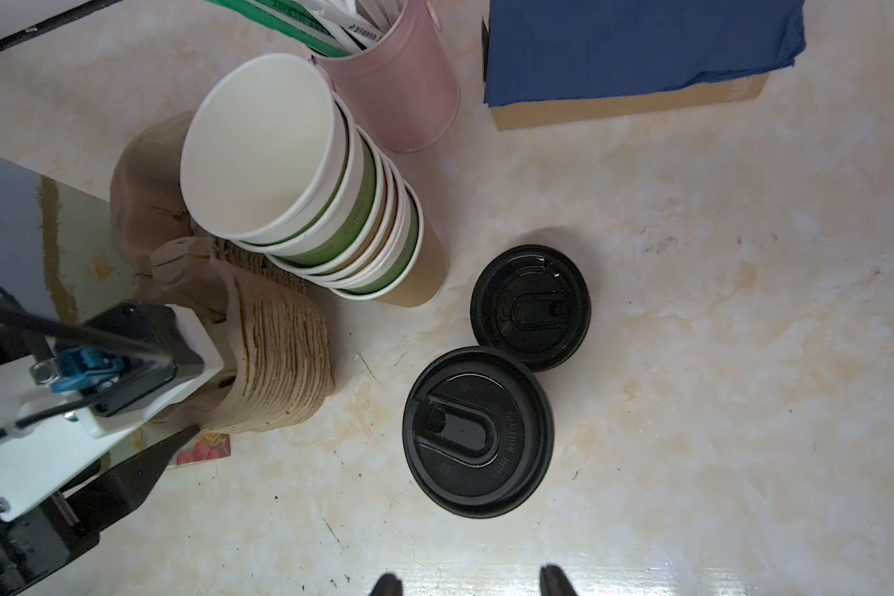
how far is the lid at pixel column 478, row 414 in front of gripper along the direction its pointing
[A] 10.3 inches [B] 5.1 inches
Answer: [B] 5.1 inches
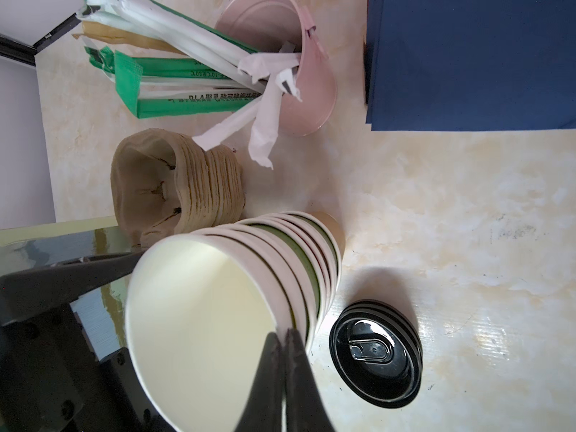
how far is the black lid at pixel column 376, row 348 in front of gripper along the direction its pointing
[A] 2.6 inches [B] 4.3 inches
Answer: [B] 4.3 inches
